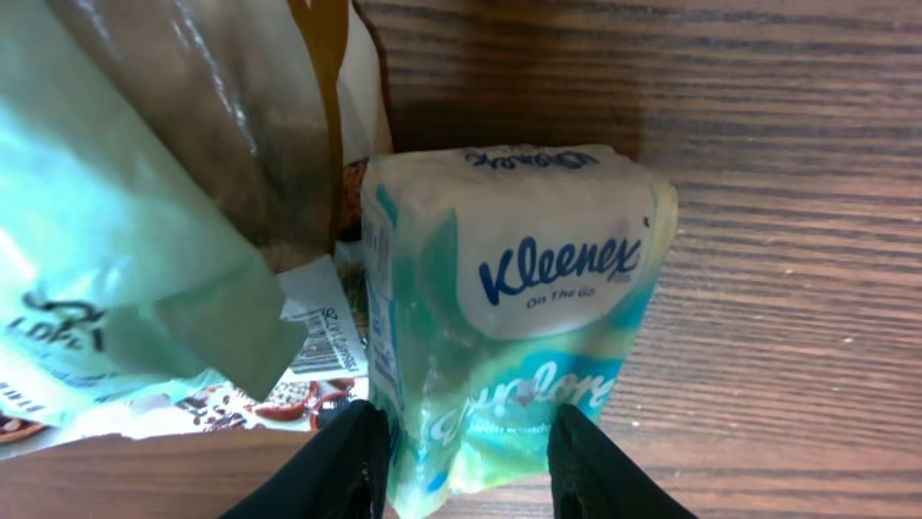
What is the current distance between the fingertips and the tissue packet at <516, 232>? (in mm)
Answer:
47 millimeters
